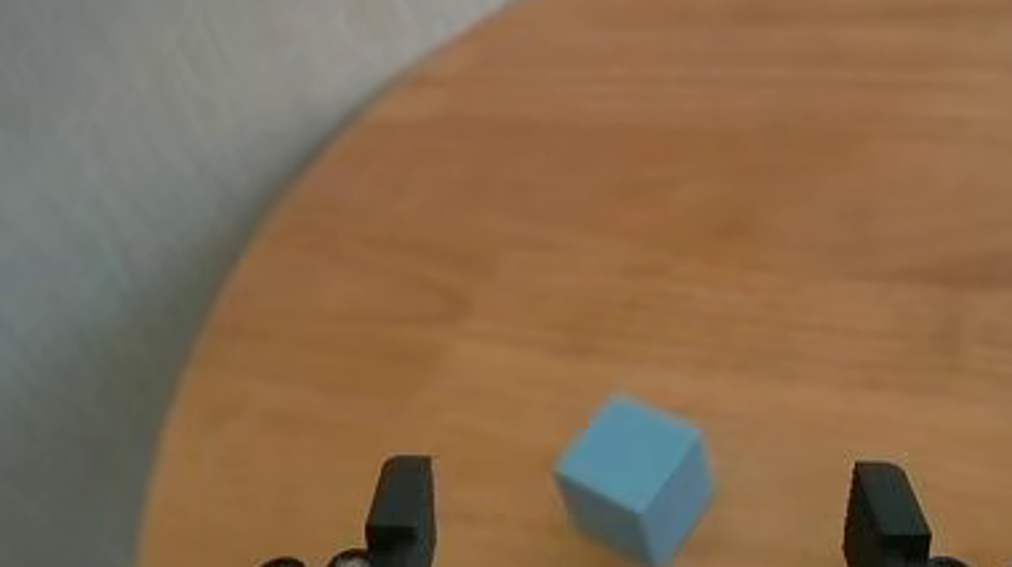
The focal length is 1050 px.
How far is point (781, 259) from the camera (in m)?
0.366
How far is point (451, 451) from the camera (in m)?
0.334
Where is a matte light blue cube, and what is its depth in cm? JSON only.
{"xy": [632, 475], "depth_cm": 27.6}
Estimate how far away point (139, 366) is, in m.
0.479
